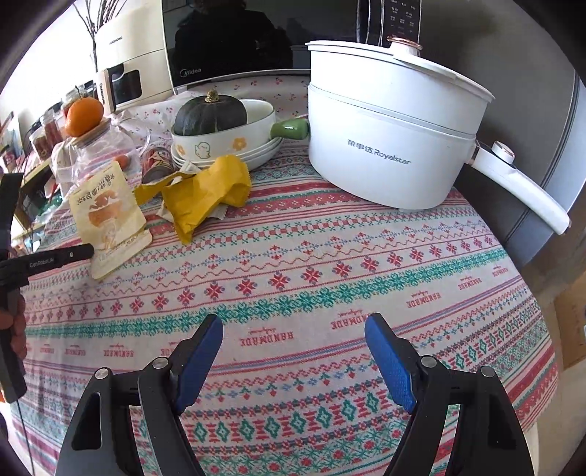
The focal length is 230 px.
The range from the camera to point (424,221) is 24.2 centimeters.
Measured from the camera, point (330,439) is 11.4 centimeters away.
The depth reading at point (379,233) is 22.9 centimeters.
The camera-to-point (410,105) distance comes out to 14.0 centimeters.
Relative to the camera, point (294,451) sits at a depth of 11.0 centimeters.
